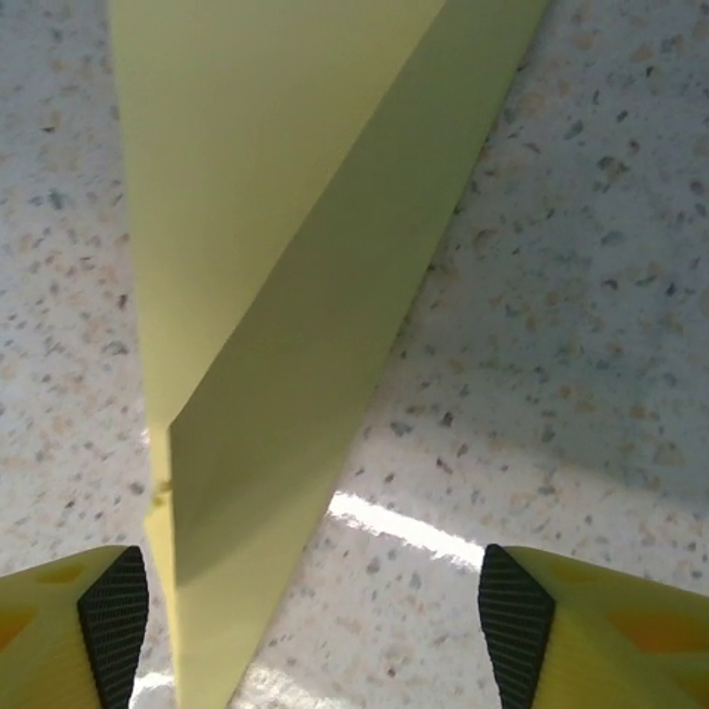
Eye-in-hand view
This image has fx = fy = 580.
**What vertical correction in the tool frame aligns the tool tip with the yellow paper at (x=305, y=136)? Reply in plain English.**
The up/down move of the end effector in its own frame that lines it up with the yellow paper at (x=305, y=136) is 6.1 centimeters up.

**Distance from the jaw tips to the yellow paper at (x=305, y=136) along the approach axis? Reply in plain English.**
The approach depth from the fingertips to the yellow paper at (x=305, y=136) is about 6.2 centimeters.

